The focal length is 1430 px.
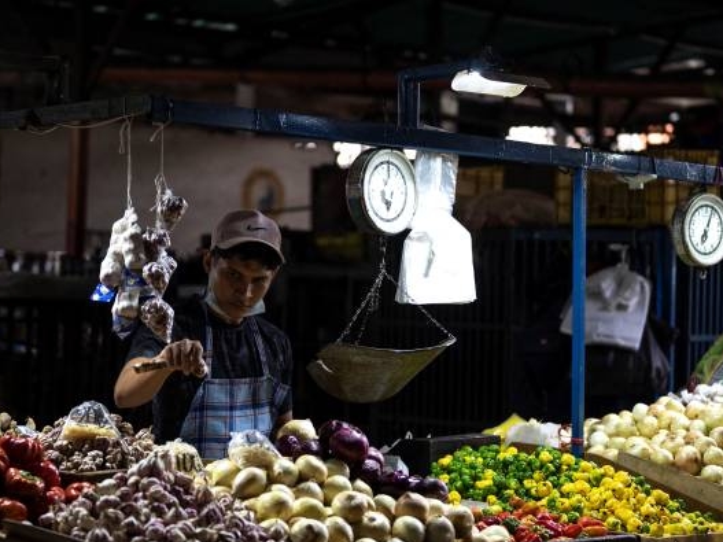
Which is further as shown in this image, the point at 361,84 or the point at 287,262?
the point at 361,84

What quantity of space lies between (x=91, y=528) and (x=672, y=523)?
2.16 m

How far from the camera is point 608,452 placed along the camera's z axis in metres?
5.69

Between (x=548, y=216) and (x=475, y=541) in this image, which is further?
(x=548, y=216)

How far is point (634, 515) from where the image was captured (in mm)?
4831

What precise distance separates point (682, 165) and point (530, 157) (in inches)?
37.9

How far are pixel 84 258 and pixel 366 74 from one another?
3759 mm

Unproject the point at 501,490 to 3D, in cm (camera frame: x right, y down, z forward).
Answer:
(49, 78, 507)

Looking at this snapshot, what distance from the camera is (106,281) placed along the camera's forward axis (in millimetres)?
4588

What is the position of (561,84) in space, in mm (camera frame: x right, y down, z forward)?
(2194, -2046, 15836)

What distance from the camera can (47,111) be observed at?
177 inches

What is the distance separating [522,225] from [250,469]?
603 centimetres

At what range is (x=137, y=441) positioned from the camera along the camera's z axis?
4.62 m

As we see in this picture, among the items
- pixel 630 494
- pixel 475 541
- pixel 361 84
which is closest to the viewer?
pixel 475 541

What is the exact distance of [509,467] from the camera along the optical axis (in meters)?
5.30

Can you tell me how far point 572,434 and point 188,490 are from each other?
89.5 inches

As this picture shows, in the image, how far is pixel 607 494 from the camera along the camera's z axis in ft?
16.6

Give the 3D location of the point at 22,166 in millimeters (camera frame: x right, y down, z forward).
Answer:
(-4617, -1422, 19384)

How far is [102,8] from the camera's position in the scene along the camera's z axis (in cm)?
1608

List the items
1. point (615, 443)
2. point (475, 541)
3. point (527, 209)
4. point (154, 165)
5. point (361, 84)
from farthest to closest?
point (154, 165) → point (361, 84) → point (527, 209) → point (615, 443) → point (475, 541)

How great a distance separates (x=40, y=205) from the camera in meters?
19.5

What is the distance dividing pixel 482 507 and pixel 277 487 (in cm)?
80

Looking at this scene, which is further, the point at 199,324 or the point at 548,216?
the point at 548,216
